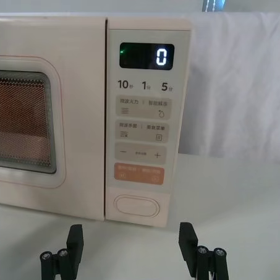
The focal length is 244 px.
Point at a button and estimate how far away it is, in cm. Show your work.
Location: (137, 206)
Edges: (113, 202), (159, 209)
Size in the image = √((159 - 113)² + (209 - 202)²) = 47 px
Real size ≈ 5.7 cm
Distance from the camera = focal length · real size / size in the image = 244 · 5.7 / 47 = 29.6 cm
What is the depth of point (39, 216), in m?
0.34
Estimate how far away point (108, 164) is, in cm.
28.9
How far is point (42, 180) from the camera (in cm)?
32.1
